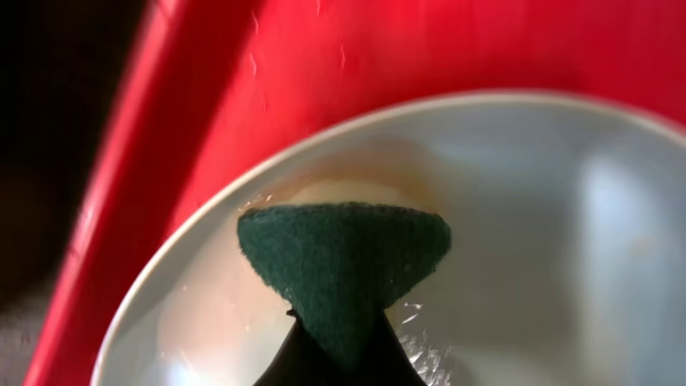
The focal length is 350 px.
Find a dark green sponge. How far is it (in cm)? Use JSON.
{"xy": [341, 255], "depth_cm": 6.9}
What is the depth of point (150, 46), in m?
0.075
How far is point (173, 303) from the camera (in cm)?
9.0
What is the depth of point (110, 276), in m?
0.089
